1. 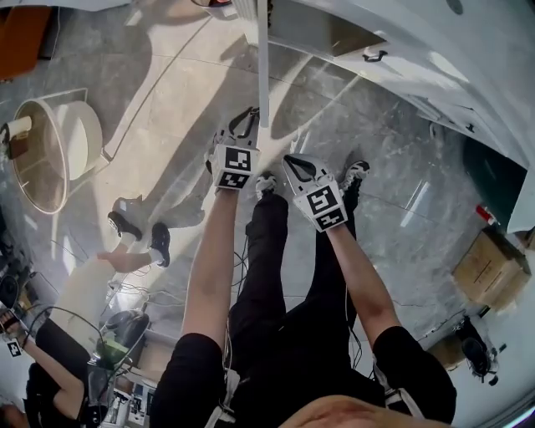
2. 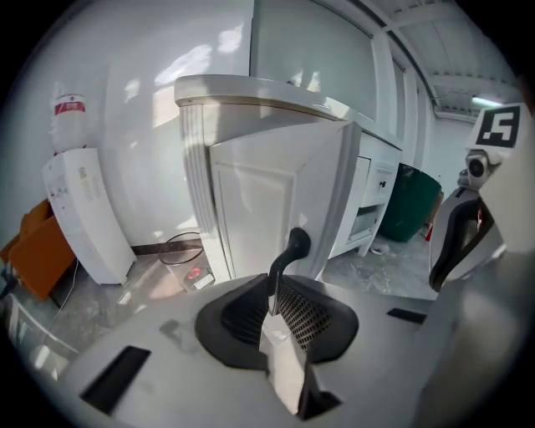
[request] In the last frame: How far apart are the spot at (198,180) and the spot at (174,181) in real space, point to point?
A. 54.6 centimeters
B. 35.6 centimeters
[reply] A. 54.6 centimeters
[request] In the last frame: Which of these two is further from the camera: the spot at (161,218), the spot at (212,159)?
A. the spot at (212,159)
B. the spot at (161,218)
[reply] B. the spot at (161,218)
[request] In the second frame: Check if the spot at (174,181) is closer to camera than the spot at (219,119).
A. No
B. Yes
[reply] A. No
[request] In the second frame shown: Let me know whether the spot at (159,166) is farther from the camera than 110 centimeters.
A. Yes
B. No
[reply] B. No
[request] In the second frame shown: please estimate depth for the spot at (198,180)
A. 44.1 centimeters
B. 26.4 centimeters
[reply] B. 26.4 centimeters
